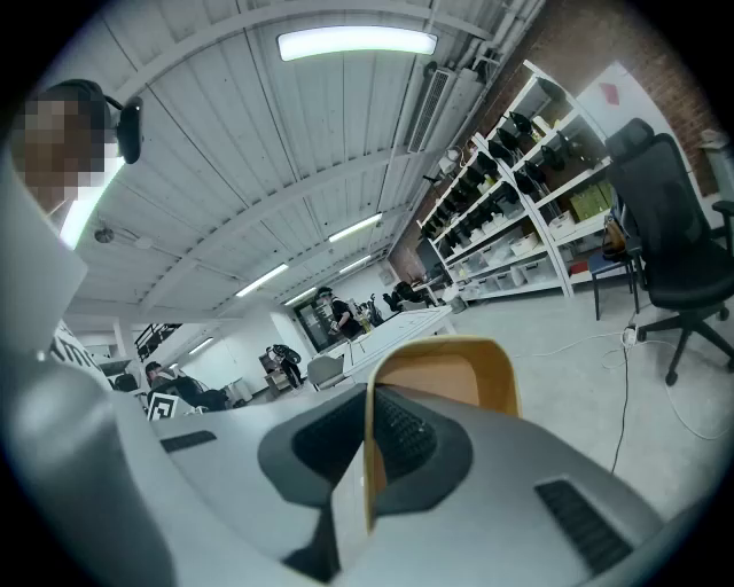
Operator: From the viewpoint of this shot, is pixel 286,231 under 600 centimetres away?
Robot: yes
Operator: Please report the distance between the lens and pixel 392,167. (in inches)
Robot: roughly 107.3 inches
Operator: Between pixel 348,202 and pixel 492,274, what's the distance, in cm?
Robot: roughly 290.0 centimetres
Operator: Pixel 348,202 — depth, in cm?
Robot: roughly 316.6 centimetres
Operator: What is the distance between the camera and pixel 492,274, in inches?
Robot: roughly 89.8 inches
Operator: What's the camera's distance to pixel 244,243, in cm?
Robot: roughly 252.8 centimetres
